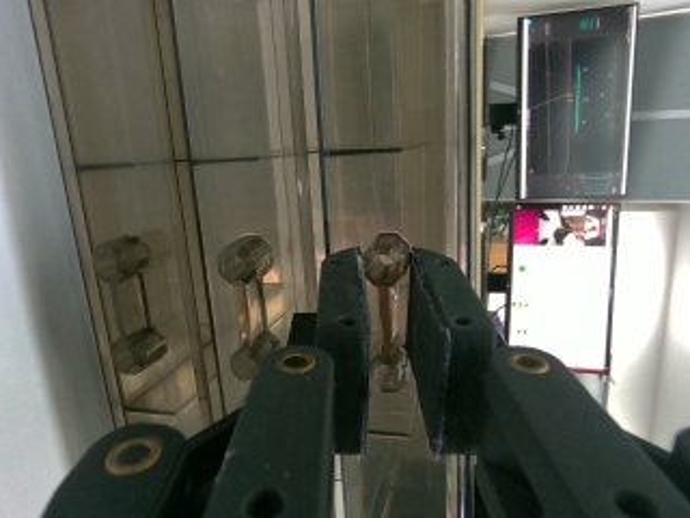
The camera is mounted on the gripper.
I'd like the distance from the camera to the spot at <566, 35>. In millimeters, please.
1663

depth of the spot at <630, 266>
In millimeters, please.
2699

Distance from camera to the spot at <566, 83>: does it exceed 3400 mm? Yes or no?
no

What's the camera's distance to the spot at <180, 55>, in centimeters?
9.1

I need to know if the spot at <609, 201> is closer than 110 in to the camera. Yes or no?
yes

